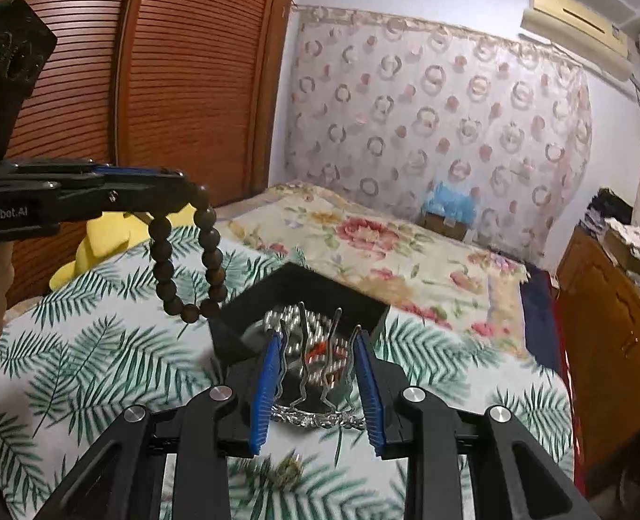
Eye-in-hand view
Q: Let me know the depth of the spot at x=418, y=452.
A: ~0.054 m
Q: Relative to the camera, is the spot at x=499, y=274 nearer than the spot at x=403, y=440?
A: no
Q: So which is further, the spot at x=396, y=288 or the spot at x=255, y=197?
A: the spot at x=255, y=197
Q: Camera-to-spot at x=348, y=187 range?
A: ~2.213 m
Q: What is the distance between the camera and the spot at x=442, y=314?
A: ~0.819 m
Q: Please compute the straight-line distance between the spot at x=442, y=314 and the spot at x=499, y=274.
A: ~0.513 m
